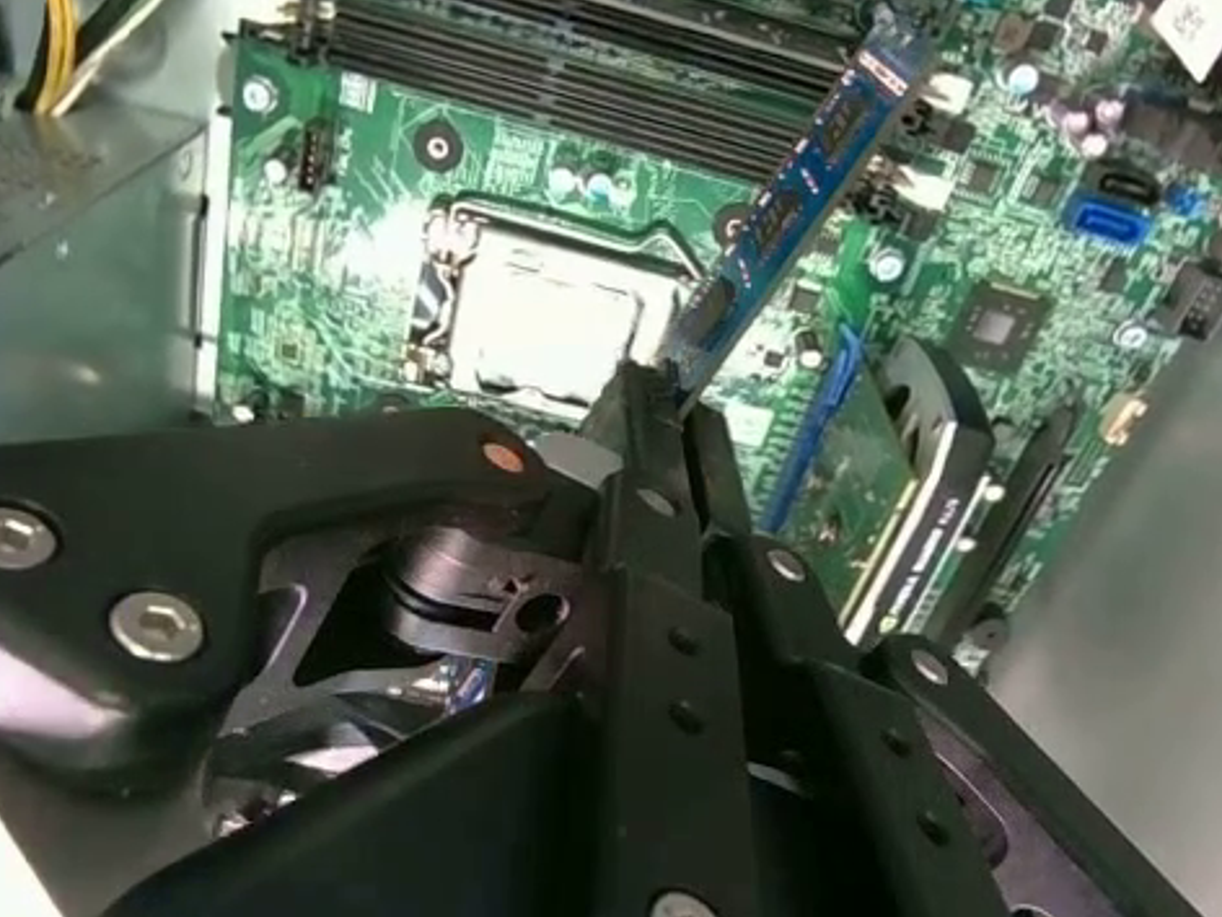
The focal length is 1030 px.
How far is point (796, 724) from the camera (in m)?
0.101
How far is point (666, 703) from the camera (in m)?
0.086
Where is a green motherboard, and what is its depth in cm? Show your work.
Position in the image: (438, 244)
Endpoints: (244, 36), (1184, 344)
Size in the image = sqrt((1184 - 244)**2 + (344 - 36)**2) = 989 px
Real size ~ 24.1 cm
Distance from the camera = focal length * real size / size in the image = 1030 * 24.1 / 989 = 25.1 cm
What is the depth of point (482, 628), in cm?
11.6
